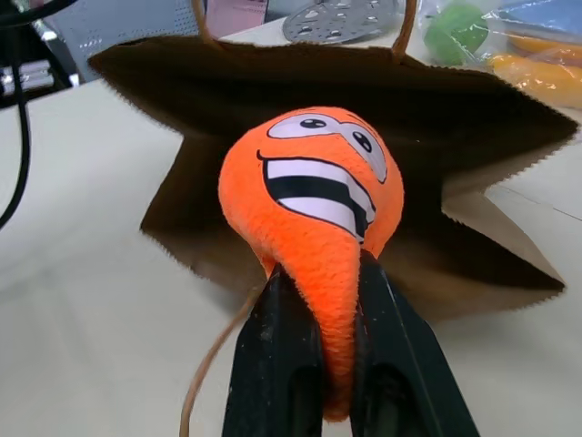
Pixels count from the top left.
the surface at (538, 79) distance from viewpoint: 37.3 cm
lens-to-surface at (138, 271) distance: 25.6 cm
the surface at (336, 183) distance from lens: 8.4 cm
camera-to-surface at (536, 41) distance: 37.7 cm
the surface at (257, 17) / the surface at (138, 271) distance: 83.0 cm
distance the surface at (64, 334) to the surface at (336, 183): 22.6 cm
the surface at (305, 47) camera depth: 14.8 cm
